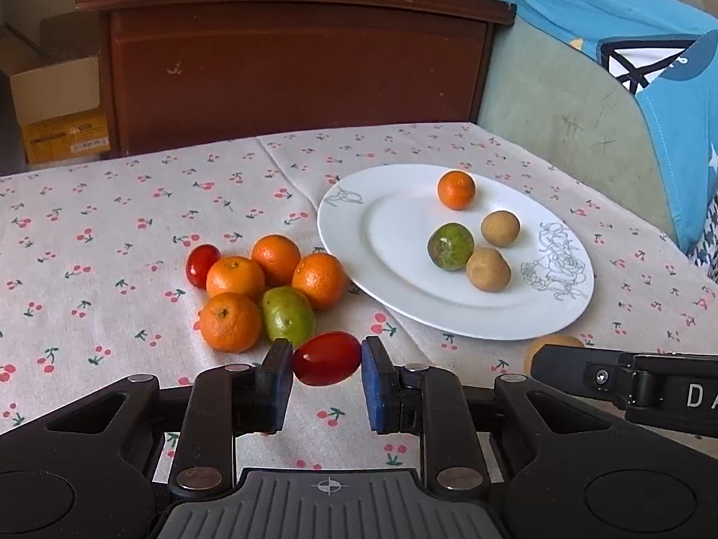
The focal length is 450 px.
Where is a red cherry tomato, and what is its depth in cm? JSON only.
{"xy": [328, 357], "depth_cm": 13.9}
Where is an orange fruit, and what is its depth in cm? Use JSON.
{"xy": [229, 319], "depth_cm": 20.6}
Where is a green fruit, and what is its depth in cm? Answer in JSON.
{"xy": [450, 247], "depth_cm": 26.9}
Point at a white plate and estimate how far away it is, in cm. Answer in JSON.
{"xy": [378, 217], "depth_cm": 32.4}
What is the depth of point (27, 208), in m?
0.30
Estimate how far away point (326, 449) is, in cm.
17.8
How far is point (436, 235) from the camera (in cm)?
27.5
